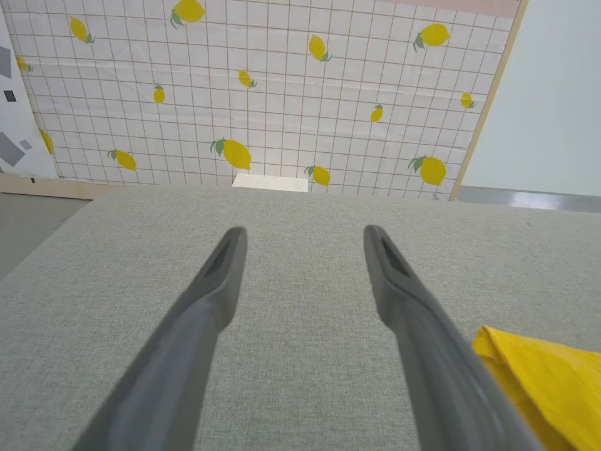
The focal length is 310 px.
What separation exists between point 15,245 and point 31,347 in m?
0.88

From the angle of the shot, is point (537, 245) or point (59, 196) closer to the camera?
point (537, 245)

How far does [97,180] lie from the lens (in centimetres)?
96.4

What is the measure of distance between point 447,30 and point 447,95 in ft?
0.52

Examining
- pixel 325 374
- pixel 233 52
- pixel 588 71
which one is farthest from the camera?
pixel 588 71

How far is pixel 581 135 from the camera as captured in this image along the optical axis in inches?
41.47

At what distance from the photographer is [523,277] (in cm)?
29.8

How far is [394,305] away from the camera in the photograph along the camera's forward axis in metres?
0.09

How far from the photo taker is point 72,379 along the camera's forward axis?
192mm

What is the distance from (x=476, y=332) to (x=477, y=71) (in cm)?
79.2

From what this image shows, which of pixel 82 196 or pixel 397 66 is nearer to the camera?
pixel 397 66

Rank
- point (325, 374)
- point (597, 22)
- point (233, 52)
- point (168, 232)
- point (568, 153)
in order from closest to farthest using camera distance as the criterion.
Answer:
point (325, 374) → point (168, 232) → point (233, 52) → point (597, 22) → point (568, 153)

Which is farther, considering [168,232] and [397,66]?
[397,66]

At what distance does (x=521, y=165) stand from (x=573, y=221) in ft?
2.80

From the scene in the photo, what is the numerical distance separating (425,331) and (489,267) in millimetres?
281

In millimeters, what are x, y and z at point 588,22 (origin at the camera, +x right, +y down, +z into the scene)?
(860, -604, 855)

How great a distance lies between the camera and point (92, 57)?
2.459ft

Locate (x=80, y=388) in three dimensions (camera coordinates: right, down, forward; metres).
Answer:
(-0.140, 0.104, 0.188)

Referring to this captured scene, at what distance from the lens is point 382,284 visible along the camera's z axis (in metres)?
0.09

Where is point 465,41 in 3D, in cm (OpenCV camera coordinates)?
(41.0, -46.0, 73.7)

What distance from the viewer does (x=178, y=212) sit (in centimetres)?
36.4

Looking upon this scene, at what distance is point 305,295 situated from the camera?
10.26 inches

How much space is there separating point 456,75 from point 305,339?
0.83m
